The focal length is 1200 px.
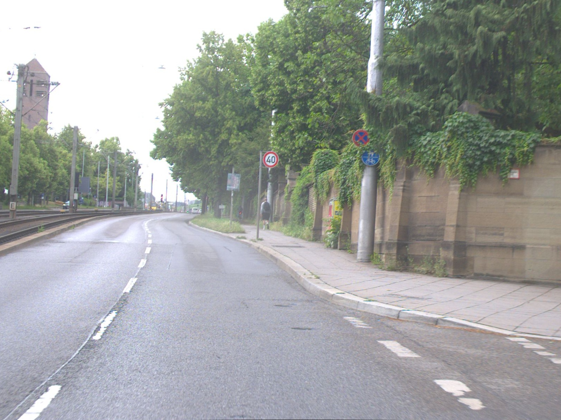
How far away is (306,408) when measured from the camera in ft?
29.0

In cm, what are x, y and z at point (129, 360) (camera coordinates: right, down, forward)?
(-141, 139, 1119)

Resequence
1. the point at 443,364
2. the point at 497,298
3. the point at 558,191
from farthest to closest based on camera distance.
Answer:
the point at 558,191 > the point at 497,298 > the point at 443,364

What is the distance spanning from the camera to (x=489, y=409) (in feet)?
29.0

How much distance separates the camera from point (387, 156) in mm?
27877

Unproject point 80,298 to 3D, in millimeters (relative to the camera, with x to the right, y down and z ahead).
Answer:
(-2851, 1254, 17158)

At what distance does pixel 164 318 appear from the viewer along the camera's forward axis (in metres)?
15.0

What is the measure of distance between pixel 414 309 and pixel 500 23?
32.5 feet

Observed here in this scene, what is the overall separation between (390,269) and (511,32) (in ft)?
18.0

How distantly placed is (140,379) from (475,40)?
16.6 m

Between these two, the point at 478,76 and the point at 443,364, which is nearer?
the point at 443,364

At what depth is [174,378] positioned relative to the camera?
1013cm

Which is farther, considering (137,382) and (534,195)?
(534,195)

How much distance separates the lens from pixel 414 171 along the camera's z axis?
25.3 meters

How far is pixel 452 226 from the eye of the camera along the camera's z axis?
2433 centimetres

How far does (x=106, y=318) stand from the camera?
14665 millimetres

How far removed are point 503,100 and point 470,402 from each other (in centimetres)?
1672

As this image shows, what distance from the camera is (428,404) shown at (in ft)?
29.7

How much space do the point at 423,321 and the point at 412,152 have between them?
9.66 m

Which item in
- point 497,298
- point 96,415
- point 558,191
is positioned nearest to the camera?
point 96,415

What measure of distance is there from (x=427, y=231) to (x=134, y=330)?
41.0 feet

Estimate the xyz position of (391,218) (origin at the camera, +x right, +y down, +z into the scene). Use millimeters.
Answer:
(2623, 210, 28359)
